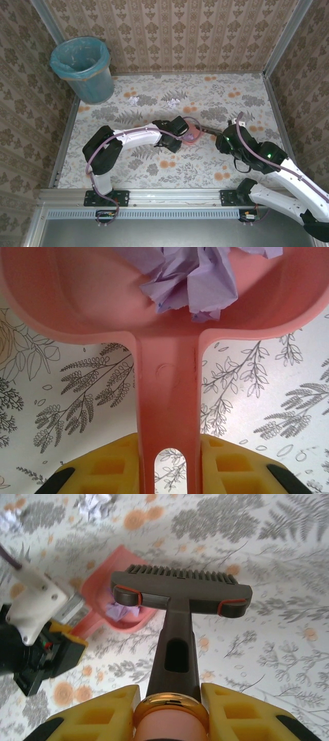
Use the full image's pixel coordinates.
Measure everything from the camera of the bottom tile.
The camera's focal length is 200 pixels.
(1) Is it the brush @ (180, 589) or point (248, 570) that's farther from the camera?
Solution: point (248, 570)
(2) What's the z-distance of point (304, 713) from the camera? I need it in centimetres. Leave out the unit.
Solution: 24.3
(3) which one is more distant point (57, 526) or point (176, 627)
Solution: point (57, 526)
